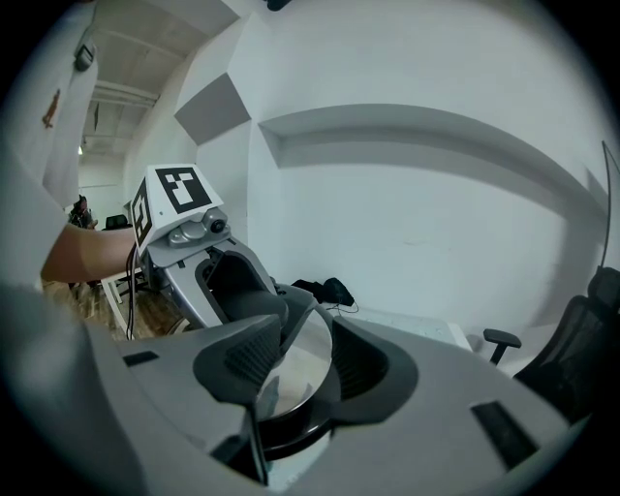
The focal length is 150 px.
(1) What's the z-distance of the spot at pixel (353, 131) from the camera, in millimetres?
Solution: about 480 mm
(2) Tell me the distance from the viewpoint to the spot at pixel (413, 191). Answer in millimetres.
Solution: about 455 mm
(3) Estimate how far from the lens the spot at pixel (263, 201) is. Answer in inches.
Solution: about 22.4 in
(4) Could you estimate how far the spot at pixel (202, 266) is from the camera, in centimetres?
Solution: about 12.8 cm
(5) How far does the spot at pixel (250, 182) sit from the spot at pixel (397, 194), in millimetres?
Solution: about 543 mm
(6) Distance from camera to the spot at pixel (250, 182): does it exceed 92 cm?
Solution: no
